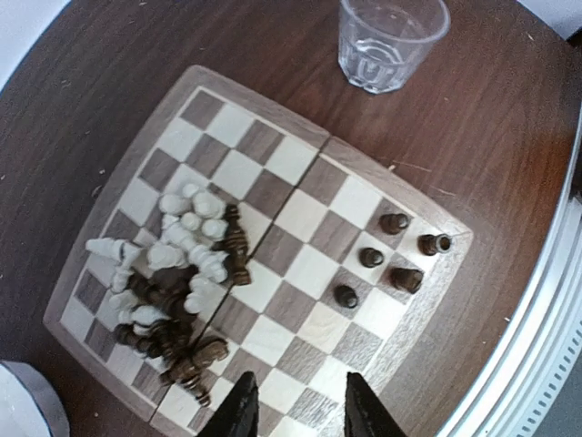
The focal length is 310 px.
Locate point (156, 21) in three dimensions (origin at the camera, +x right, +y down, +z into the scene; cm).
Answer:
(-16.6, -23.9, 27.5)

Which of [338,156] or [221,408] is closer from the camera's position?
[221,408]

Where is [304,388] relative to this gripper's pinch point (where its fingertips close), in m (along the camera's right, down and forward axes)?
(0.002, 0.069, 0.119)

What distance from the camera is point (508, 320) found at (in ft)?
0.788

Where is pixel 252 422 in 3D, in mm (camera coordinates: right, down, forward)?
(-15, 60, 81)

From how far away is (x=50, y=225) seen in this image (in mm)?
250

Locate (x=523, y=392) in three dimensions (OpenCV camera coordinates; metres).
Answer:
(0.233, 0.172, 0.229)

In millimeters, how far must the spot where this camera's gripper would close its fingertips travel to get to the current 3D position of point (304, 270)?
130

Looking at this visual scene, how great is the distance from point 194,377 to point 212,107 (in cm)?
21.3

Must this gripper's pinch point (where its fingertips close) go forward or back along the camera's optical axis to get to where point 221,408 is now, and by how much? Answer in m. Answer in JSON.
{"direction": "back", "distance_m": 0.024}

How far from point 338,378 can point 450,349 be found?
4.29 inches

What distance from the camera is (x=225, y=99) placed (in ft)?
0.773

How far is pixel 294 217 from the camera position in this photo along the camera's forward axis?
0.225 metres

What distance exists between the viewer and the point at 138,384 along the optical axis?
0.210m

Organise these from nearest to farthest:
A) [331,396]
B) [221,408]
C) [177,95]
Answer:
[221,408]
[331,396]
[177,95]

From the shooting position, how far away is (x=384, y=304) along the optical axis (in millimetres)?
219

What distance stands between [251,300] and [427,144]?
204 mm

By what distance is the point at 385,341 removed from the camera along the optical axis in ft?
0.708

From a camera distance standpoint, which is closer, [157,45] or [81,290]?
[81,290]

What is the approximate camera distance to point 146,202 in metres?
0.227

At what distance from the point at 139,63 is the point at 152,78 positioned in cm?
3.3

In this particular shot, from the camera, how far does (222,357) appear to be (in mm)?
202

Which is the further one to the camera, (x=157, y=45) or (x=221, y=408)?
(x=157, y=45)

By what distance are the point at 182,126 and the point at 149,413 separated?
24.7cm

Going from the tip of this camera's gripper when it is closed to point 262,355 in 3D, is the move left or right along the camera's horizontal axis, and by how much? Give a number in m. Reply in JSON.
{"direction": "left", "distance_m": 0.029}

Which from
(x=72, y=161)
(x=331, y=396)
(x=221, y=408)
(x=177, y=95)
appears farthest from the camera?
(x=72, y=161)

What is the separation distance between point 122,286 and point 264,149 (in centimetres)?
15.5
